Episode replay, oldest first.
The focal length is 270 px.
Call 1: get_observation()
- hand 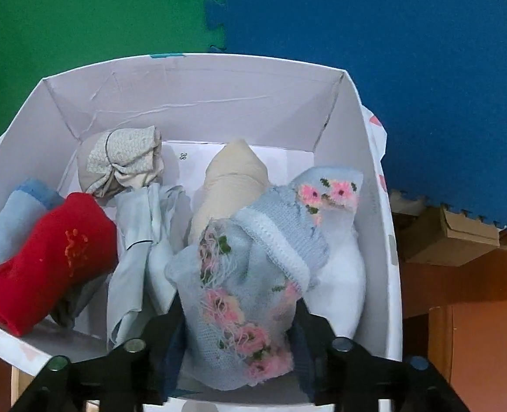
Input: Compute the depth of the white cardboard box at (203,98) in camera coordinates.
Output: Roughly 242 mm
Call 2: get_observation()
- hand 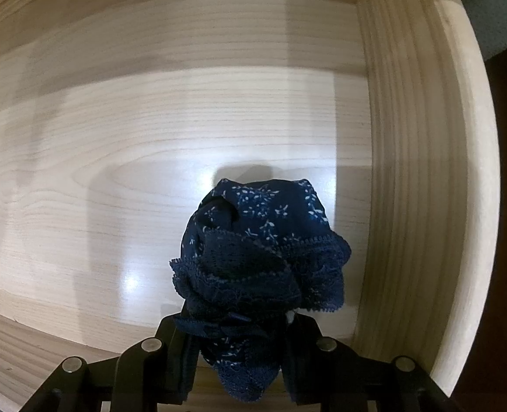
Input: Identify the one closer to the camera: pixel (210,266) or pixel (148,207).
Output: Pixel (210,266)
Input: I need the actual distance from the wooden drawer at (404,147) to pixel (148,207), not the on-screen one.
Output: Roughly 108 mm
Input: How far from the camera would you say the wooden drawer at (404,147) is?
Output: Roughly 86 mm
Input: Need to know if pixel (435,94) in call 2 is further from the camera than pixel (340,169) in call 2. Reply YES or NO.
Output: NO
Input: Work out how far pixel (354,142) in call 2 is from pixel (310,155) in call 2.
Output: Roughly 22 mm
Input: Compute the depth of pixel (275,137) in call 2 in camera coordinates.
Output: Roughly 112 mm
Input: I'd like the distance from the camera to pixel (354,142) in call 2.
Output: Roughly 111 mm
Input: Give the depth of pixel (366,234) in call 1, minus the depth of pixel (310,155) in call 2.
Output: 38 mm
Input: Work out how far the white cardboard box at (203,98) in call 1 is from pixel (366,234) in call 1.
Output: Roughly 190 mm
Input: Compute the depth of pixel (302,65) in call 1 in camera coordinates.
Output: Roughly 203 mm
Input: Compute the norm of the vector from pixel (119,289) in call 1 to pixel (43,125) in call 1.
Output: Roughly 209 mm
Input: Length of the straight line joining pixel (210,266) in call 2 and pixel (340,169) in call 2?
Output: Roughly 71 mm
